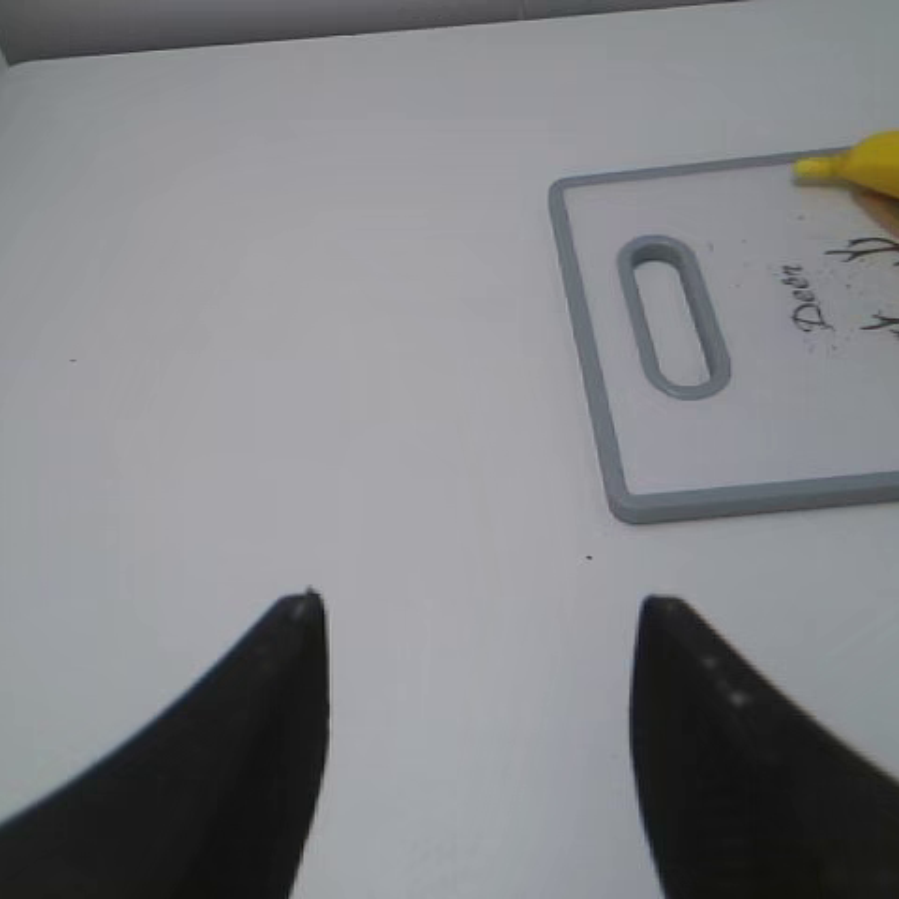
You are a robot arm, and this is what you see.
So how far away from us is the cutting board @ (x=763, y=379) in this picture? Give it in cm.

42

Left or right of the gripper: the cutting board?

right

